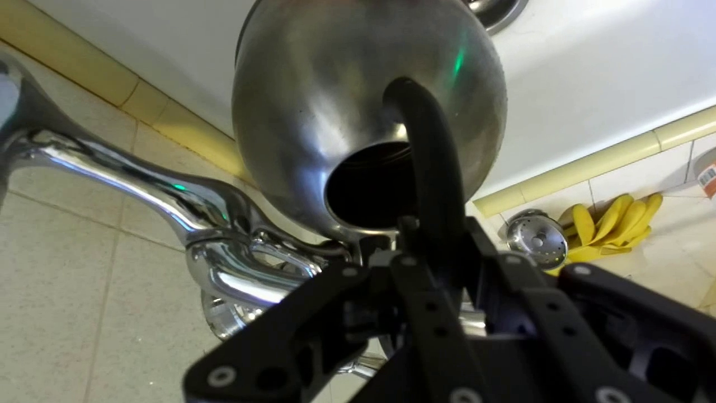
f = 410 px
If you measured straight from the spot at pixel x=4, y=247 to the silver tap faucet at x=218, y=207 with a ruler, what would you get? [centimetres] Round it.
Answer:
about 11 centimetres
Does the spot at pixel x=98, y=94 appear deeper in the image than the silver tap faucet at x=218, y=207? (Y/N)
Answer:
Y
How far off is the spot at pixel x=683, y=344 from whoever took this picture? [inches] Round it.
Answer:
about 4 inches
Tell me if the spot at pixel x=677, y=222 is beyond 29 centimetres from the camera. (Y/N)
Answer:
Y
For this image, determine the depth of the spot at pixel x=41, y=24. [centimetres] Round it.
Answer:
about 25 centimetres
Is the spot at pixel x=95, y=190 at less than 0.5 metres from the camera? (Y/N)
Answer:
Y
